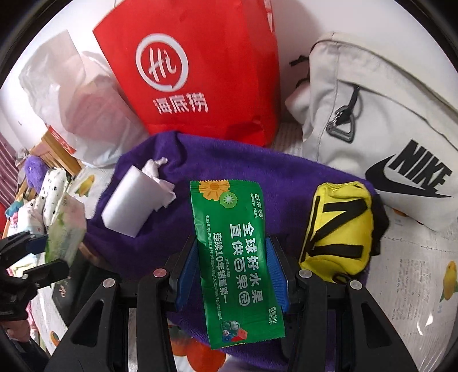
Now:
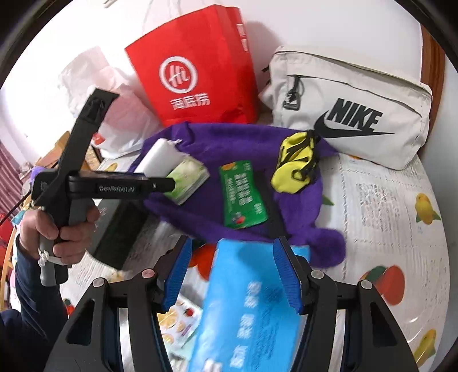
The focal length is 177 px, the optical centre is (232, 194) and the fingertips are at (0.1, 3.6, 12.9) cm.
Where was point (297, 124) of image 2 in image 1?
[342, 162]
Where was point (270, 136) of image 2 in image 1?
[298, 173]
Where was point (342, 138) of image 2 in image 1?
[398, 194]
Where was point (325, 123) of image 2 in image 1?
[385, 172]
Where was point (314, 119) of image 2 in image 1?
[370, 162]
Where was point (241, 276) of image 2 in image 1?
out of view
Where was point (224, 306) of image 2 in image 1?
out of view
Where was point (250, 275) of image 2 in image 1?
out of view
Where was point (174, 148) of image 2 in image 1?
[155, 176]
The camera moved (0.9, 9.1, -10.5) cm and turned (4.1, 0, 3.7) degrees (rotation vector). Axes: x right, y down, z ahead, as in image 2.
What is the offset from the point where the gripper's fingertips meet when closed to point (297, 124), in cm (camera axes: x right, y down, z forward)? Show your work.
Match in image 1: (342, 162)
Lens distortion: too large to triangulate
Estimated depth: about 27.7 cm
Right of the camera: about 11.4 cm
Down from the camera: about -12.3 cm
Offset = (right, down, depth) - fingertips = (11.4, -12.3, 27.7) - (0.1, 3.6, 12.9) = (11.3, -15.9, 14.8) cm
Between the fingers? no
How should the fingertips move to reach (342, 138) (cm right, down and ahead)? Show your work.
Match in image 1: (398, 194)
Lens distortion: too large to triangulate
Estimated depth: about 24.1 cm
Right of the camera: about 18.3 cm
Down from the camera: about -9.4 cm
Offset = (right, down, depth) - fingertips = (18.3, -9.4, 24.1) - (0.1, 3.6, 12.9) = (18.2, -13.0, 11.2) cm
Between the fingers? no
